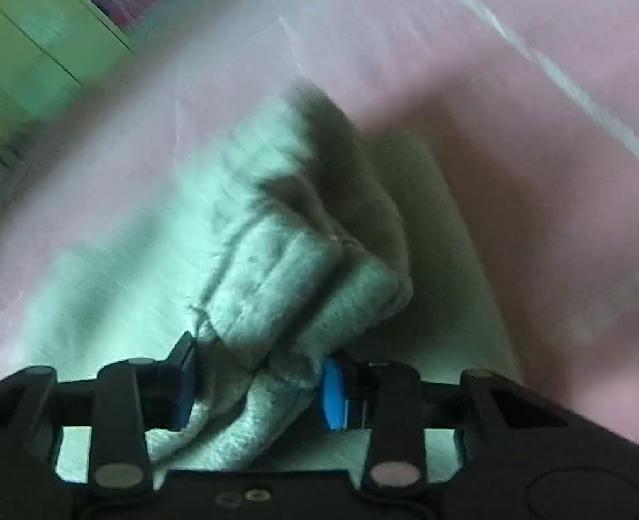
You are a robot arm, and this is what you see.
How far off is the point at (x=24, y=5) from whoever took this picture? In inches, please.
It's about 54.8 in away.

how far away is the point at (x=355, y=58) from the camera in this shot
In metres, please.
Somewhere near 0.311 m.

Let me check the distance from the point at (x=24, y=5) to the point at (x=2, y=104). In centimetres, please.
The distance is about 42.5 cm.

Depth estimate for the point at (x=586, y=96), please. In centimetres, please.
Roughly 16.3 cm from the viewpoint.

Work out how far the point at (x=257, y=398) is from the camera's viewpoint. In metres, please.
It's roughly 0.125 m from the lens.

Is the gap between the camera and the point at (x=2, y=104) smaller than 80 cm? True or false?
false

